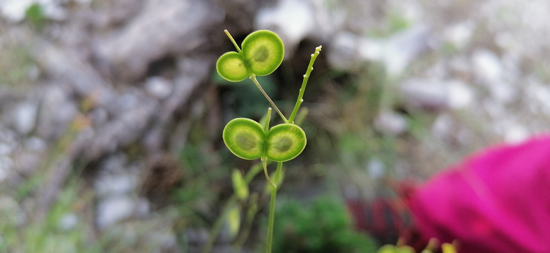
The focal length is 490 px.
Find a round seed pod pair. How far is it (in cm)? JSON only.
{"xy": [263, 142], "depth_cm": 6.5}
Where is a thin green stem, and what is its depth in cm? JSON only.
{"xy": [304, 85], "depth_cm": 6.1}
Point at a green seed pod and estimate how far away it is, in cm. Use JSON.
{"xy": [263, 52], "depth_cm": 6.7}
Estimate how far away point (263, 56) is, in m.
0.067
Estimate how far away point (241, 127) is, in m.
0.064
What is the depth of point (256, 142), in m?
0.065
